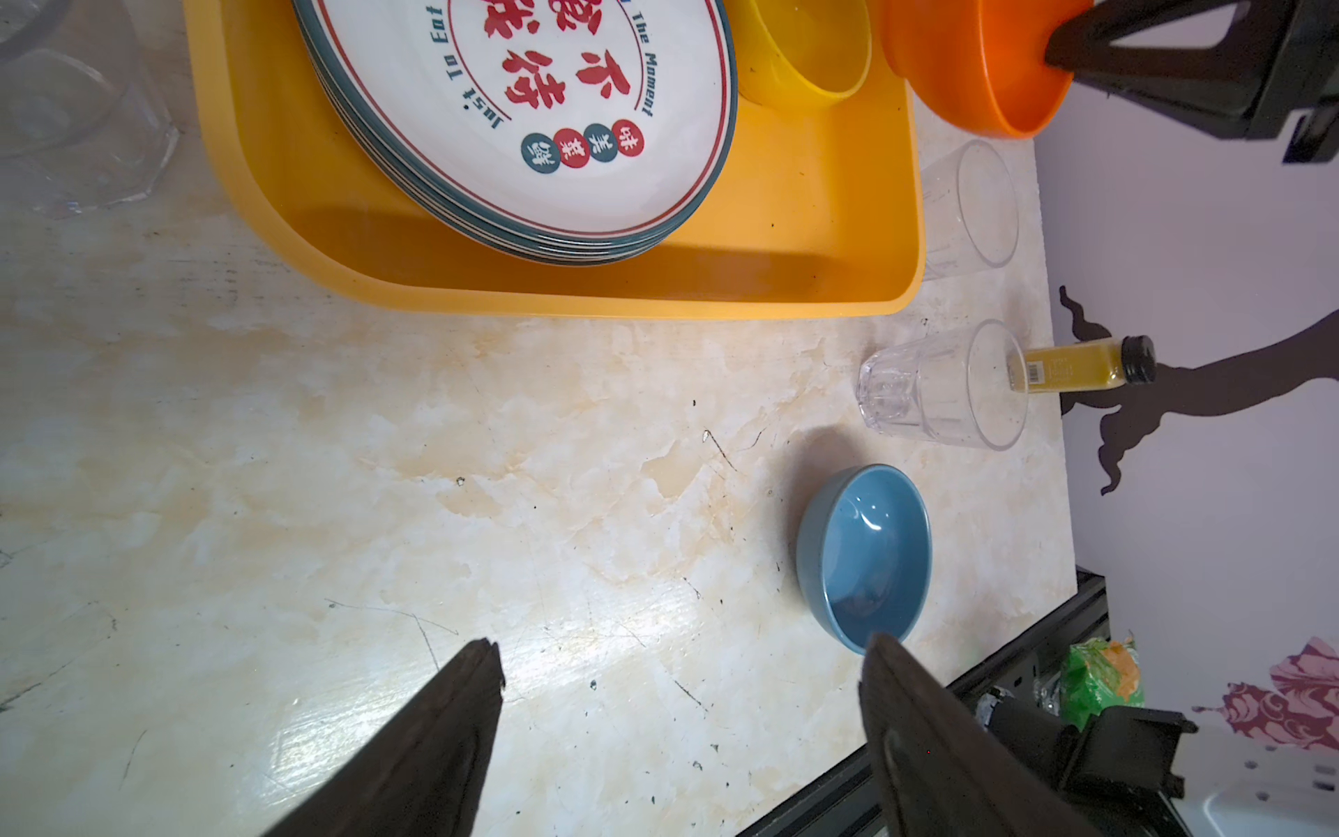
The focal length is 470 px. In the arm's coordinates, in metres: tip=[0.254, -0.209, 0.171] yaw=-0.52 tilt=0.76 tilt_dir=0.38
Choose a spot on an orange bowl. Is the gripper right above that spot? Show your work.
Orange bowl: at (964, 47)
Spot straight below the gripper: (504, 541)
Error right in the image: about 0.128 m
Error up in the image: about 0.181 m
Image right, in the arm's axes = (cos(yaw), sin(yaw)) = (cos(-0.52), sin(-0.52)) = (0.868, -0.497)
Image up, in the arm's axes = (-sin(yaw), cos(yaw)) = (0.497, 0.868)
Move = error right * image right + error up * image up = 0.128 * (0.868, -0.497) + 0.181 * (0.497, 0.868) = (0.201, 0.093) m
Target = tip + move = (0.254, -0.209) + (0.201, 0.093) = (0.455, -0.116) m
Distance to move = sqrt(0.201^2 + 0.093^2) = 0.221 m
Lined up (within 0.02 m)? 0.221 >= 0.02, so no
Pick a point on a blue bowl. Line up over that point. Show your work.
Blue bowl: at (862, 545)
Spot straight below the gripper: (504, 541)
Error right in the image: about 0.259 m
Error up in the image: about -0.025 m
Image right, in the arm's axes = (cos(yaw), sin(yaw)) = (cos(-0.52), sin(-0.52)) = (0.868, -0.497)
Image up, in the arm's axes = (-sin(yaw), cos(yaw)) = (0.497, 0.868)
Move = error right * image right + error up * image up = 0.259 * (0.868, -0.497) + (-0.025) * (0.497, 0.868) = (0.212, -0.150) m
Target = tip + move = (0.254, -0.209) + (0.212, -0.150) = (0.466, -0.359) m
Distance to move = sqrt(0.212^2 + (-0.150)^2) = 0.260 m
Lined up to begin with (within 0.02 m)? 0.260 >= 0.02, so no
